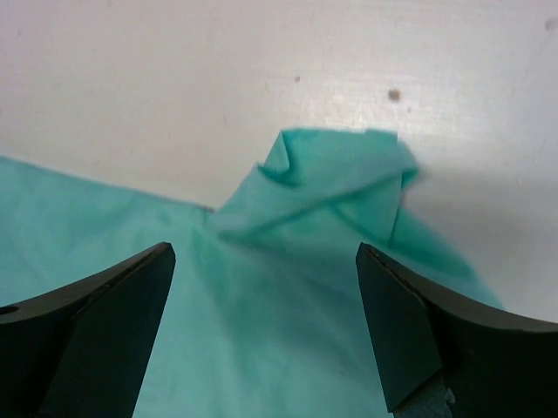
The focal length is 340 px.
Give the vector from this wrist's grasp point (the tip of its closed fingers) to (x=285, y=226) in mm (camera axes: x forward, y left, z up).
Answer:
(63, -10, 9)

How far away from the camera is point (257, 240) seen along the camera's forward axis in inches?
8.72

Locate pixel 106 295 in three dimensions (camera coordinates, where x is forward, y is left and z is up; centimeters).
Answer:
(9.2, 4.7, -2.2)

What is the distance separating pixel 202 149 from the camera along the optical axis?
225mm

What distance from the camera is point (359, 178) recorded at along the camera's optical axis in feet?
0.629

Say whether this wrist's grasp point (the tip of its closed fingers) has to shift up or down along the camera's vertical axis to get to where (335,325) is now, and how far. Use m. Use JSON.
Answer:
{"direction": "down", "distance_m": 0.052}

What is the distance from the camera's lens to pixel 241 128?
0.215 metres

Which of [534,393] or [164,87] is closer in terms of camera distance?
[534,393]

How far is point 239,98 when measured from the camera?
212 millimetres

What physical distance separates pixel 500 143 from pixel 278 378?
7.66 inches

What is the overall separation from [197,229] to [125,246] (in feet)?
0.215

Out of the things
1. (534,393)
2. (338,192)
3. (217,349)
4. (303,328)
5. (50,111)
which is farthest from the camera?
(50,111)

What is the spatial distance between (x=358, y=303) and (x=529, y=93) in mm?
141

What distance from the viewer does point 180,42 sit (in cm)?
21.9

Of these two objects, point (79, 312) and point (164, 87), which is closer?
point (79, 312)

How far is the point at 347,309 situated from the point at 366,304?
0.075 metres

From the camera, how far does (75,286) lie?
9.4 centimetres

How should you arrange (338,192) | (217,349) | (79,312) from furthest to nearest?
(217,349) → (338,192) → (79,312)

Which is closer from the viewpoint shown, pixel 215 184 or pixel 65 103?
pixel 215 184

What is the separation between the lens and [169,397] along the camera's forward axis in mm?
265

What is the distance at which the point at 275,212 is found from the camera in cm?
20.9

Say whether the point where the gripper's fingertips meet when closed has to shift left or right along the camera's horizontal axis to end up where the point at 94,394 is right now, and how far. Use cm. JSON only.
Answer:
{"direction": "left", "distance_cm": 4.1}

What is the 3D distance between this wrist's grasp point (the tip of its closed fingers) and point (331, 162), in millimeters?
77

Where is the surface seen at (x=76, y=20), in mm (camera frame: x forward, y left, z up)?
(243, 146, 140)

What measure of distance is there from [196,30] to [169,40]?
2.1cm

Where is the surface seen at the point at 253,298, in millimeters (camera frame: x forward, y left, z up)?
(229, 17, -56)

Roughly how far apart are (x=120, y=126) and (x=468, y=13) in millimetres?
225
